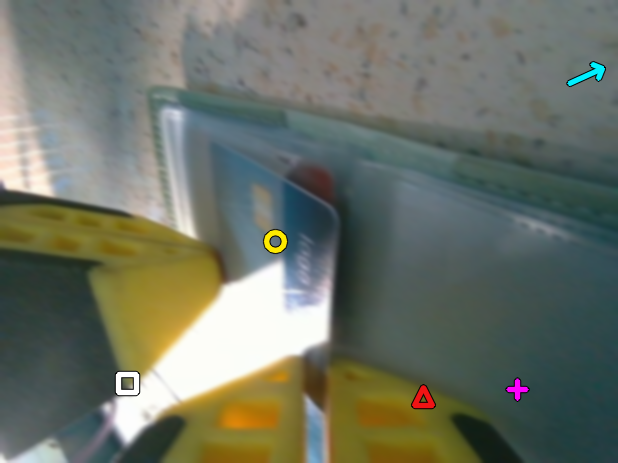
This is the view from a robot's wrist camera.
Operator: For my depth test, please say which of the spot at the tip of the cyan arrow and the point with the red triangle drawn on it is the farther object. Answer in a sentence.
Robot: It would be the point with the red triangle drawn on it.
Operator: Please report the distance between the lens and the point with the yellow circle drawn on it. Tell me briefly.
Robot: Roughly 9.6 cm.
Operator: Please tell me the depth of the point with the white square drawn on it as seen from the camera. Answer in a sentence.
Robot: Its depth is about 9.8 cm.
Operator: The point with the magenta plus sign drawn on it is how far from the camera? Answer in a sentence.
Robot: It's 6.4 cm away.
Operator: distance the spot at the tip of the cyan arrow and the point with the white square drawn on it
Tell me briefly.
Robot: 11.5 cm
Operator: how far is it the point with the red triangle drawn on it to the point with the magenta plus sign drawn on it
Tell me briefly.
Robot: 1.6 cm
